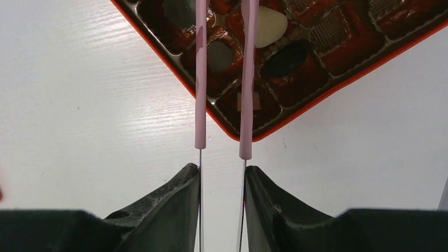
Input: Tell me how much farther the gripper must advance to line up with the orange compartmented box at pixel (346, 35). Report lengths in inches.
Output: 4.9 in
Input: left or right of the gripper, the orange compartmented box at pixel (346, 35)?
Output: right
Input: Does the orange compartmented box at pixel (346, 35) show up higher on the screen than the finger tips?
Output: yes
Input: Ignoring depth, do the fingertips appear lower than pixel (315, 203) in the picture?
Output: no
